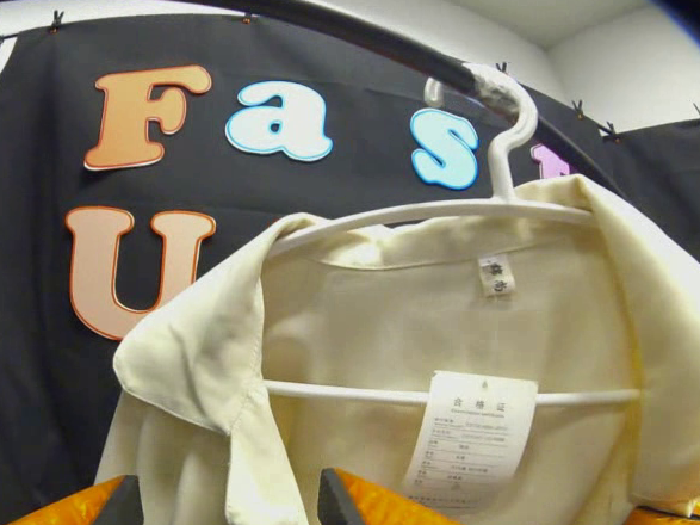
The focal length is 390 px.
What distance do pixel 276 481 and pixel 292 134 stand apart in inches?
30.26

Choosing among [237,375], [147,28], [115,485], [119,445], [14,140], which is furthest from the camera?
[147,28]

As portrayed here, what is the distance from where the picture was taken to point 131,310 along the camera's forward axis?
26.16 inches

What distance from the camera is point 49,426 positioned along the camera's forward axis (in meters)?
0.63

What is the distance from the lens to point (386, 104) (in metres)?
0.85

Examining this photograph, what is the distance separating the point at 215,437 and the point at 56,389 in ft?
2.60

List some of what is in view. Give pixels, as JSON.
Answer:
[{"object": "white hanger", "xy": [447, 212]}]

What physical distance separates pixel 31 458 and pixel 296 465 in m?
0.94

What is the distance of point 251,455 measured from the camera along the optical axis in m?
0.15

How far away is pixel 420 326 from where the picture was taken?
17.8 cm

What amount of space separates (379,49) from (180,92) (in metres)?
0.77

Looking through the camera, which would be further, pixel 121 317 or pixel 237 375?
pixel 121 317

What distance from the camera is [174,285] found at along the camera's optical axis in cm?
68.3

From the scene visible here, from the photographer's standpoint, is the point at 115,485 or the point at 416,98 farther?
the point at 416,98

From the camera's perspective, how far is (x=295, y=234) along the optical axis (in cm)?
19.0

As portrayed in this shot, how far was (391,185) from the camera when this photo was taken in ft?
2.68

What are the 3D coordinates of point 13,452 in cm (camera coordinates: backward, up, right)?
(-53.4, -52.1, -77.4)

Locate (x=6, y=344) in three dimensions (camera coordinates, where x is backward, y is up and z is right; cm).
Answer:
(-57.8, -19.5, -75.7)
